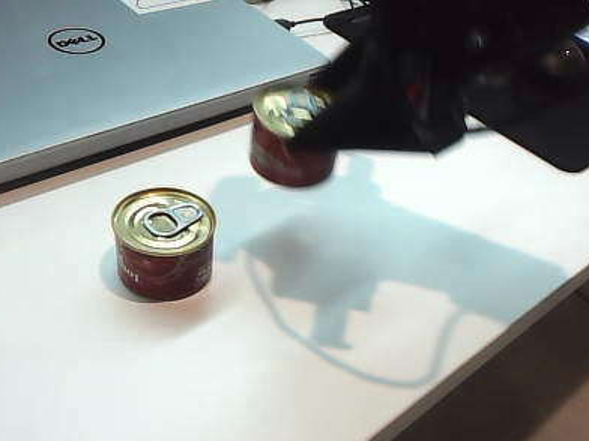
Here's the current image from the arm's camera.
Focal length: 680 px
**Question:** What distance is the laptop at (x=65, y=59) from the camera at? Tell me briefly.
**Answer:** 51.4 cm, roughly.

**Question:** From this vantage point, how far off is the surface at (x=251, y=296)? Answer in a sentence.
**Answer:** The surface at (x=251, y=296) sits about 38.6 cm away.

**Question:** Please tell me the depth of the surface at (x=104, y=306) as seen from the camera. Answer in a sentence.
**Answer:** The surface at (x=104, y=306) sits about 36.8 cm away.

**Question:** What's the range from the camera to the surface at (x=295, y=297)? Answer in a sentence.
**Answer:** It's 38.9 cm away.

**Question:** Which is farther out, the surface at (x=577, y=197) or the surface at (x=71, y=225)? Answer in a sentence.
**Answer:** The surface at (x=577, y=197) sits farther back.

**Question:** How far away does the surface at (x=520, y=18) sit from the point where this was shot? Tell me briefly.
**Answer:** Maybe 30.5 cm.

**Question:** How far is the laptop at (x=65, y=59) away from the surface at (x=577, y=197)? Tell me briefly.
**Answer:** About 38.6 cm, straight-line.

